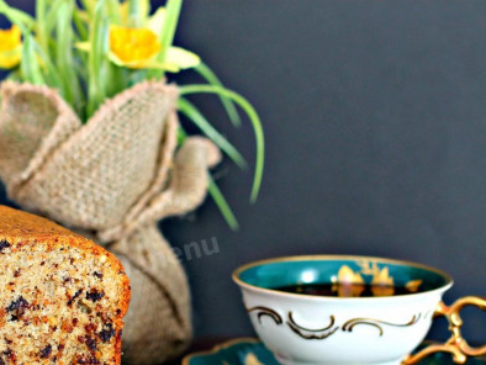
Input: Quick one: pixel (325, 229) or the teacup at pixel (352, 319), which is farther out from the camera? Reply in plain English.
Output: Pixel (325, 229) lies farther out.
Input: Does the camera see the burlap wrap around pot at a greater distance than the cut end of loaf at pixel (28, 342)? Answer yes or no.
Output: yes
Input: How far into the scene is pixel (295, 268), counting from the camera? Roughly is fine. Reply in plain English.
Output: Around 27 inches.
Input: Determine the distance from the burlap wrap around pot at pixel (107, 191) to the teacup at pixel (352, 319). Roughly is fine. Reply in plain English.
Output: Close to 5 inches.
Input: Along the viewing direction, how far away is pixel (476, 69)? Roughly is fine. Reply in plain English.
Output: It's roughly 31 inches from the lens.
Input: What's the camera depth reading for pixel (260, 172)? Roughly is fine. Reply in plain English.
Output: The camera is 31 inches from pixel (260, 172).
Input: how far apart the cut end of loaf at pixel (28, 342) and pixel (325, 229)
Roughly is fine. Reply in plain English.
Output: Estimated: 11 inches.
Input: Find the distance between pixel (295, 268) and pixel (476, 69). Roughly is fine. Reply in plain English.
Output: roughly 7 inches
